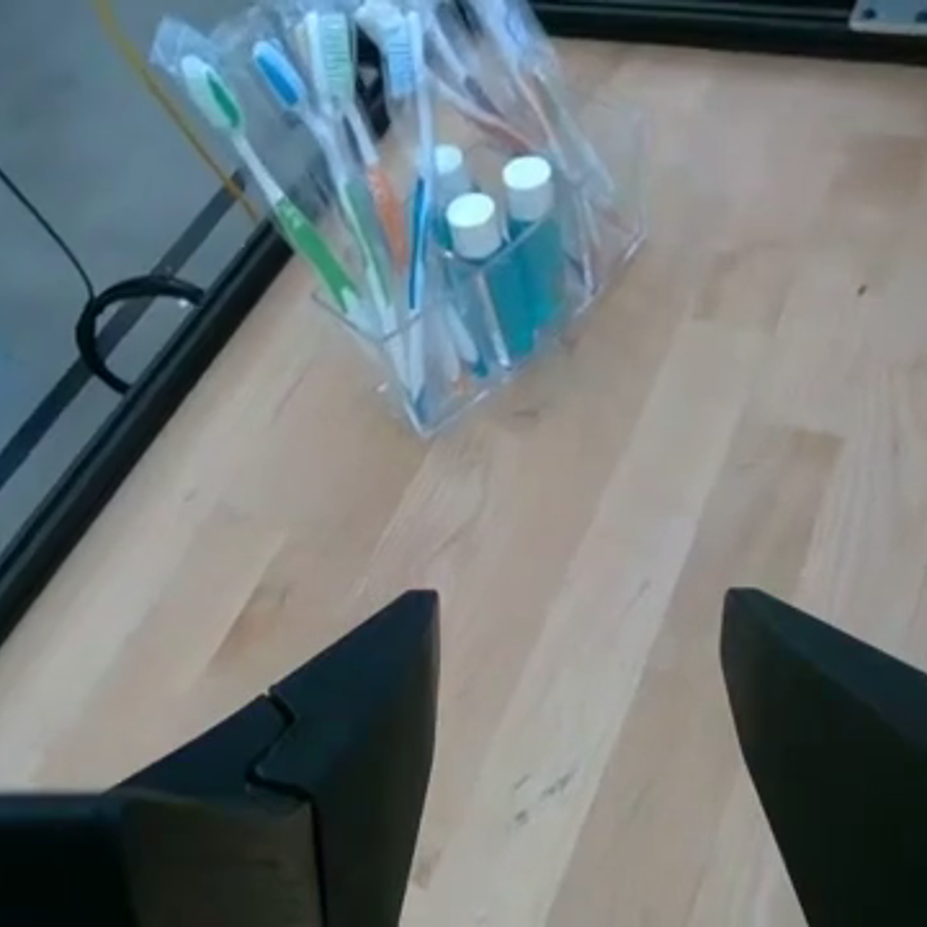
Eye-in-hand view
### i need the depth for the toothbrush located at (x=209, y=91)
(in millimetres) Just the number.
325

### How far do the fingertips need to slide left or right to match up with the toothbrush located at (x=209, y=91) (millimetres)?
124 left

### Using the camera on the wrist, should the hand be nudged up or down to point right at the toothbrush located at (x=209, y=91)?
up

